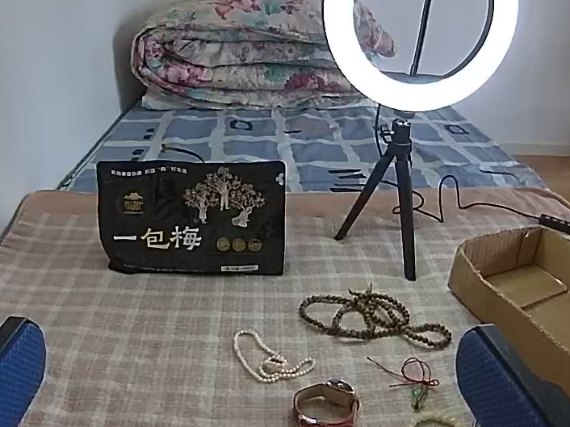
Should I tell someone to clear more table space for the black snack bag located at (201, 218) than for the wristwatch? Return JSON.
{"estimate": "yes"}

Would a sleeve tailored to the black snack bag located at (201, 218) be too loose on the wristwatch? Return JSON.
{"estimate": "yes"}

